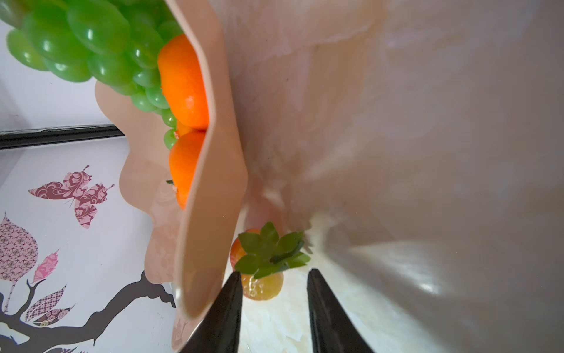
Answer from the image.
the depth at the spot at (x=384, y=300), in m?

The estimated depth of the spot at (x=384, y=300) from the camera is 0.086 m.

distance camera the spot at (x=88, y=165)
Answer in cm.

The z-distance from the camera to the spot at (x=88, y=165) is 64.8 cm.

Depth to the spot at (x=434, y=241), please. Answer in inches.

The spot at (x=434, y=241) is at a depth of 2.7 in.

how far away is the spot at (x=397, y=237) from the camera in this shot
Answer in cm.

The z-distance from the camera to the spot at (x=397, y=237) is 7.7 cm.

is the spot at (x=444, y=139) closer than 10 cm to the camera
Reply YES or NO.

YES.

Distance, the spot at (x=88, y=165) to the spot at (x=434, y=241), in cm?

The segment joining the spot at (x=88, y=165) and the spot at (x=434, y=241) has a length of 88.7 cm.

